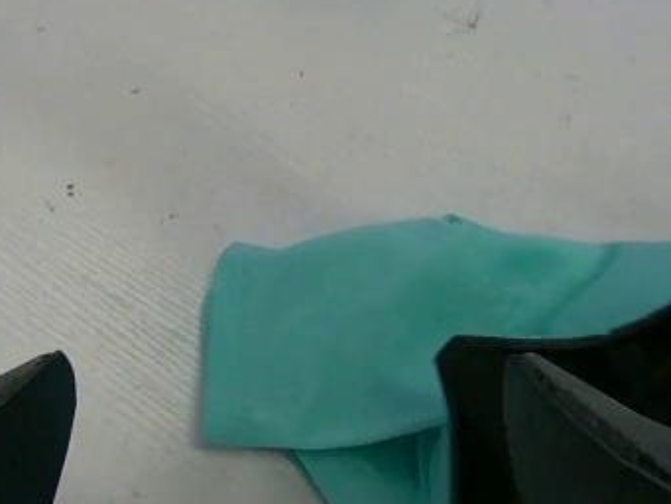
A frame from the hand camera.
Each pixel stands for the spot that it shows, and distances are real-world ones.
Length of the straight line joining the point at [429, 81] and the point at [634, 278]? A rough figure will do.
13 centimeters
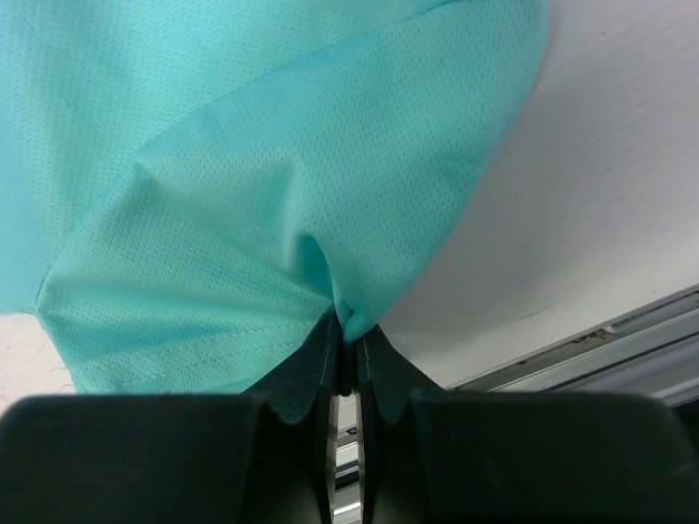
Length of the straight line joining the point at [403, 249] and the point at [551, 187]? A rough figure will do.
5 centimeters
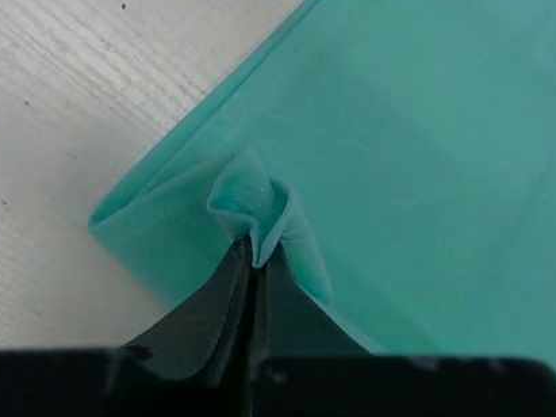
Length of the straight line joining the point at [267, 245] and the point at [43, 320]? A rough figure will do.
11 centimeters
